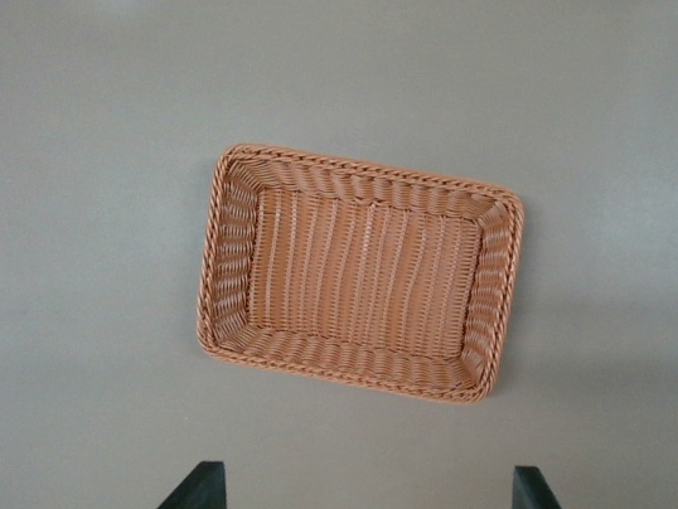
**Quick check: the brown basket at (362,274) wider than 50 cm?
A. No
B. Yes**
A

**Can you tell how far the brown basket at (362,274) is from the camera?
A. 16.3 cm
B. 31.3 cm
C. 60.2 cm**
C

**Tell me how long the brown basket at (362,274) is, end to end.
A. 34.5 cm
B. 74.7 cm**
A

